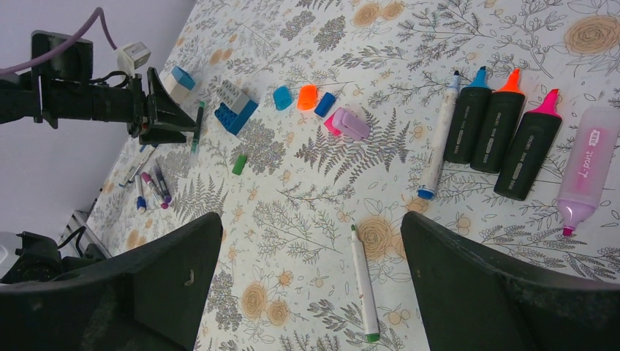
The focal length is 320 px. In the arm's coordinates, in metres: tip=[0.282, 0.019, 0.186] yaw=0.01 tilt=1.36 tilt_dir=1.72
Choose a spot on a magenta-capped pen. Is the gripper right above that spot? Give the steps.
Magenta-capped pen: pixel (586, 170)
Spot straight below the gripper: (427, 269)
Error right in the image ≈ 0.131 m
Error up in the image ≈ 0.056 m
Image right, in the arm's axes = (cos(yaw), sin(yaw)) = (cos(0.01), sin(0.01)) = (1.000, 0.010)
Image up, in the arm's axes = (-sin(yaw), cos(yaw)) = (-0.010, 1.000)
Move = error right * image right + error up * image up = 0.131 * (1.000, 0.010) + 0.056 * (-0.010, 1.000) = (0.130, 0.057) m
Target = tip + move = (0.282, 0.019) + (0.130, 0.057) = (0.412, 0.076) m
Distance to move = sqrt(0.130^2 + 0.057^2) = 0.142 m
Lined up (within 0.02 m)? 0.142 >= 0.02, so no
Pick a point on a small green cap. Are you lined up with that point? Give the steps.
Small green cap: pixel (373, 336)
Spot straight below the gripper: (427, 269)
Error right in the image ≈ -0.056 m
Error up in the image ≈ -0.055 m
Image right, in the arm's axes = (cos(yaw), sin(yaw)) = (cos(0.01), sin(0.01)) = (1.000, 0.010)
Image up, in the arm's axes = (-sin(yaw), cos(yaw)) = (-0.010, 1.000)
Move = error right * image right + error up * image up = -0.056 * (1.000, 0.010) + (-0.055) * (-0.010, 1.000) = (-0.055, -0.056) m
Target = tip + move = (0.282, 0.019) + (-0.055, -0.056) = (0.227, -0.037) m
Distance to move = sqrt((-0.055)^2 + (-0.056)^2) = 0.078 m
Lined up (within 0.02 m)? 0.078 >= 0.02, so no
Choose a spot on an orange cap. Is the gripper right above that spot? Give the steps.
Orange cap: pixel (308, 94)
Spot straight below the gripper: (427, 269)
Error right in the image ≈ -0.122 m
Error up in the image ≈ 0.247 m
Image right, in the arm's axes = (cos(yaw), sin(yaw)) = (cos(0.01), sin(0.01)) = (1.000, 0.010)
Image up, in the arm's axes = (-sin(yaw), cos(yaw)) = (-0.010, 1.000)
Move = error right * image right + error up * image up = -0.122 * (1.000, 0.010) + 0.247 * (-0.010, 1.000) = (-0.124, 0.246) m
Target = tip + move = (0.282, 0.019) + (-0.124, 0.246) = (0.158, 0.265) m
Distance to move = sqrt((-0.124)^2 + 0.246^2) = 0.275 m
Lined up (within 0.02 m)? 0.275 >= 0.02, so no
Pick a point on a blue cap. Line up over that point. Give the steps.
Blue cap: pixel (328, 100)
Spot straight below the gripper: (427, 269)
Error right in the image ≈ -0.090 m
Error up in the image ≈ 0.222 m
Image right, in the arm's axes = (cos(yaw), sin(yaw)) = (cos(0.01), sin(0.01)) = (1.000, 0.010)
Image up, in the arm's axes = (-sin(yaw), cos(yaw)) = (-0.010, 1.000)
Move = error right * image right + error up * image up = -0.090 * (1.000, 0.010) + 0.222 * (-0.010, 1.000) = (-0.092, 0.221) m
Target = tip + move = (0.282, 0.019) + (-0.092, 0.221) = (0.190, 0.240) m
Distance to move = sqrt((-0.092)^2 + 0.221^2) = 0.239 m
Lined up before moving (within 0.02 m)? 0.239 >= 0.02, so no
